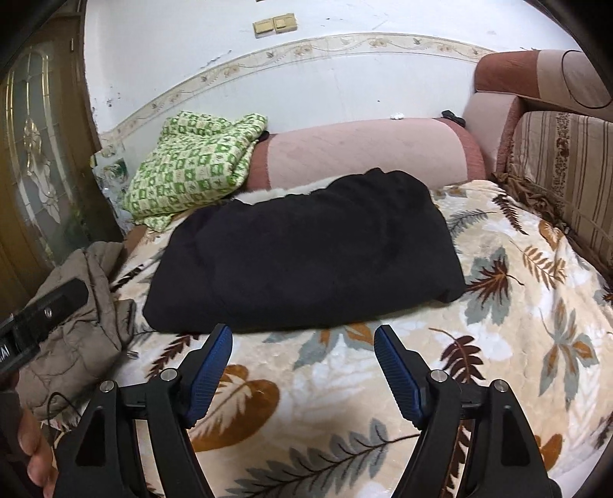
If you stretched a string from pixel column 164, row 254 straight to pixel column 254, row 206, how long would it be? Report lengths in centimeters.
18 centimeters
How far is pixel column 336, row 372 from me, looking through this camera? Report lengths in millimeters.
245 millimeters
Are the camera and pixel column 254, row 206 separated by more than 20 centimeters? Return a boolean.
True
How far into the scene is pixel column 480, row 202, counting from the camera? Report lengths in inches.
19 inches
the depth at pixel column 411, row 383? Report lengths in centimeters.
7 centimeters
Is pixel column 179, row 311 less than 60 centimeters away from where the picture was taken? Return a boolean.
True
